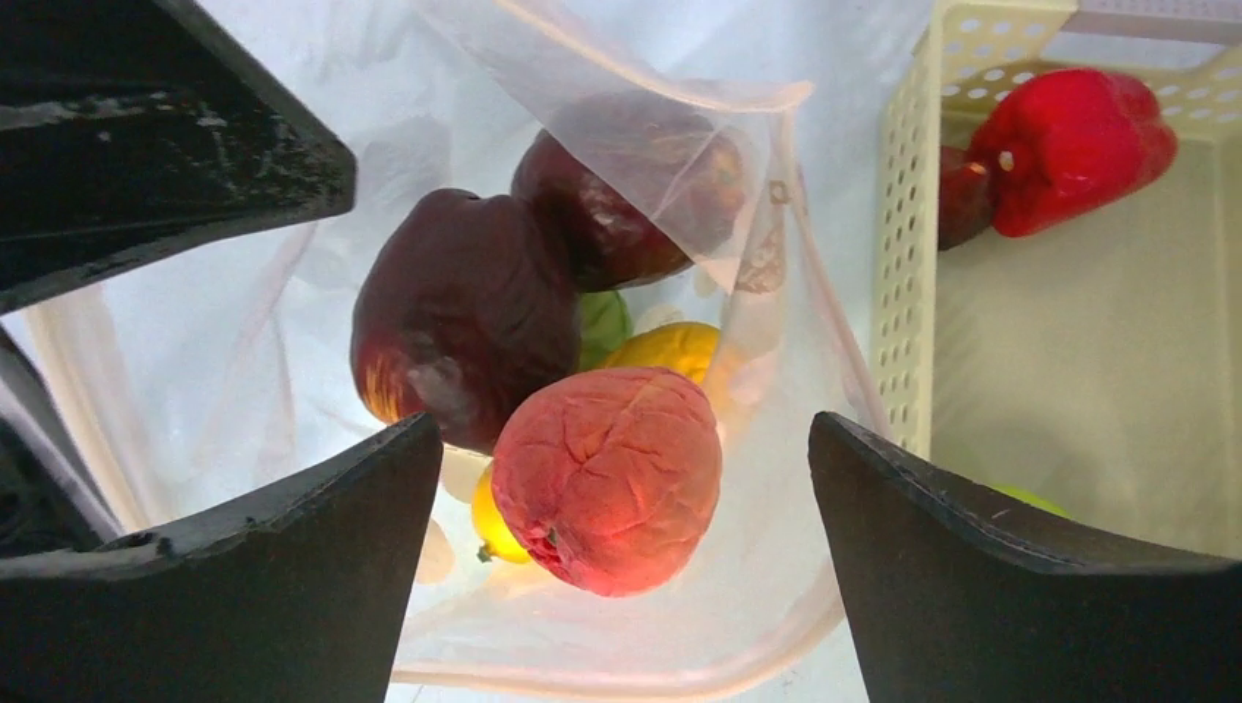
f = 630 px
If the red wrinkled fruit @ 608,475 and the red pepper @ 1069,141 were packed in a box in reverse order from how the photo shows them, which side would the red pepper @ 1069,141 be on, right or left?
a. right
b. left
b. left
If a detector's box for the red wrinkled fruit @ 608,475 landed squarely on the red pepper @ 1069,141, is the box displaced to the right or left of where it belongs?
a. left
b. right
b. right
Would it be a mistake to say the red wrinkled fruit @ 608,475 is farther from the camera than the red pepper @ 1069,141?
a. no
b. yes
b. yes
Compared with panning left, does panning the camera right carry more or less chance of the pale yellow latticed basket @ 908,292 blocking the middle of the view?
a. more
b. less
a. more
